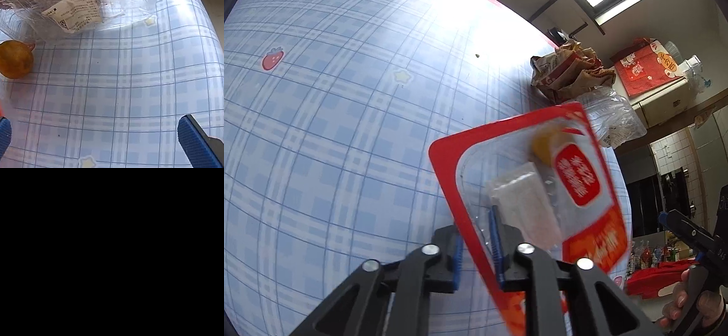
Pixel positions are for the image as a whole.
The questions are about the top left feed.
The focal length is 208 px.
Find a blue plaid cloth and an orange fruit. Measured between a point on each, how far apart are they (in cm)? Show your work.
Blue plaid cloth: pixel (93, 96), depth ≈ 24.1 cm
Orange fruit: pixel (14, 58), depth ≈ 23.7 cm
Difference across the image ≈ 10.6 cm
Depth difference = 24.1 - 23.7 = 0.4 cm
Total distance = √(difference across the image² + depth difference²) = √(10.6² + 0.4²) = 10.6 cm
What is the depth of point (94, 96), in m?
0.241
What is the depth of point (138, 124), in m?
0.211
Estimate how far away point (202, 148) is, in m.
0.079
